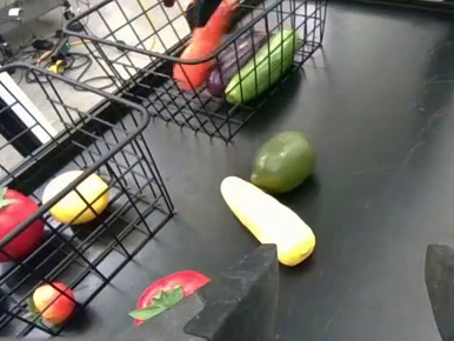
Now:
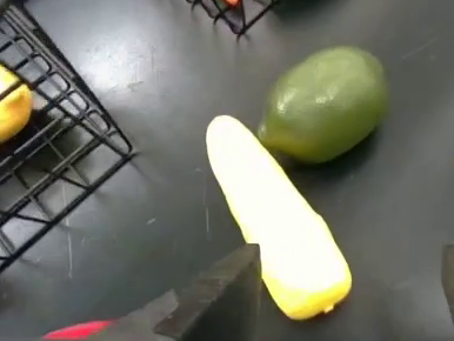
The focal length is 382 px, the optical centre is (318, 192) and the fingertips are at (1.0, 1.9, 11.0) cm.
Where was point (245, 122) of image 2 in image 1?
[242, 177]
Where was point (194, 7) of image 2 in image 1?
[197, 132]
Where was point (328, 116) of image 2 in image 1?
[287, 162]
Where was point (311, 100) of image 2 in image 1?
[277, 155]
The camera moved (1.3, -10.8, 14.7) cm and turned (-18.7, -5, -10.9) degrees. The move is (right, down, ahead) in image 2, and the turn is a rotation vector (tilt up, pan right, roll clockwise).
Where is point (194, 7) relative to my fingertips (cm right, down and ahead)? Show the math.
In image 1: (197, 132)
Lens distortion: small
Without the rotation = (197, 132) rotated by (18.7, 5, 10.9) degrees = (248, -26)
Parallax in x = 248 - 194 = 54 px
Pixels from centre = 248 - 318 = -70 px
Depth = (focal length * move right - pixels from centre * move ahead) / parallax = (382 * 1.3 - (-70) * 14.7) / 54 = (496.6 - (-1029)) / 54 = 1525.6 / 54 = 28.3 cm
Right of the camera ~ -9.3 cm
Down from the camera ~ -13.9 cm
Offset = (right, down, depth) - fingertips = (-9.3, -13.9, 28.3) - (1.0, 1.9, 11.0) = (-10.3, -15.8, 17.3) cm
Between the fingers? no
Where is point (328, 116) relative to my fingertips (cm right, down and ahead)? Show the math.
In image 1: (287, 162)
Lens distortion: small
Without the rotation = (287, 162) rotated by (18.7, 5, 10.9) degrees = (339, 27)
Parallax in y = 27 - 116 = -89 px
Pixels from centre = 27 - 192 = -165 px
Depth = (focal length * move down - pixels from centre * move ahead) / parallax = (382 * (-10.8) - (-165) * 14.7) / (-89) = (-4125.6 - (-2425.5)) / (-89) = -1700.1 / (-89) = 19.1 cm
Right of the camera = (x - centre x) * depth / focal length = (328 - 318) * 19.1 / 382 = 0.5 cm
Down from the camera = (y - centre y) * depth / focal length = (116 - 192) * 19.1 / 382 = -3.8 cm
Offset = (right, down, depth) - fingertips = (0.5, -3.8, 19.1) - (1.0, 1.9, 11.0) = (-0.5, -5.7, 8.1) cm
Between the fingers? no
